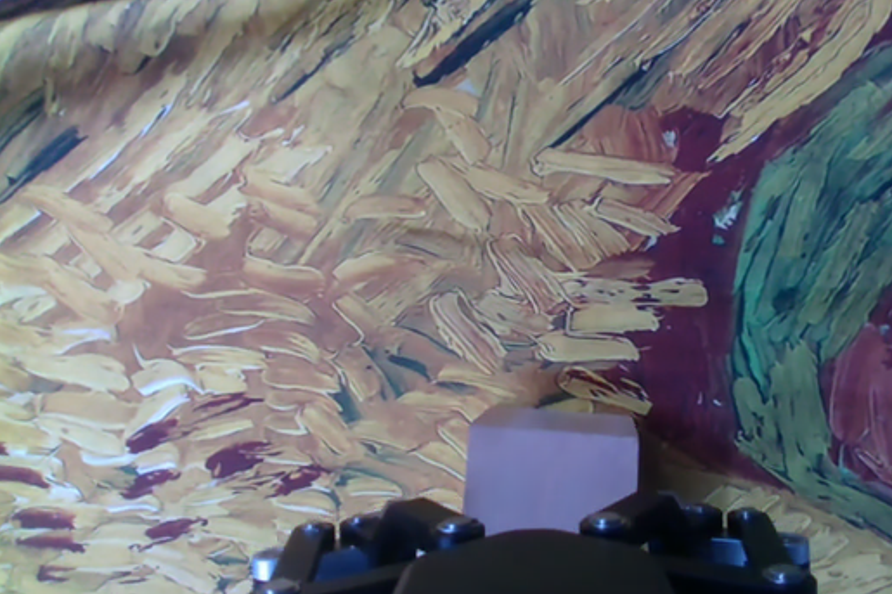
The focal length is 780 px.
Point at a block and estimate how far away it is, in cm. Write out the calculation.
Pixel: (553, 471)
Endpoints: (466, 470), (638, 470)
Span in the image = 638 - 466 = 172 px
Real span ~ 5.8 cm
Depth = focal length * real span / span in the image = 780 * 5.8 / 172 = 26.3 cm
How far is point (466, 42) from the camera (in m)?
0.336
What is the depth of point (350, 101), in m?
0.339
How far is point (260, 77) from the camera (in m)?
0.341
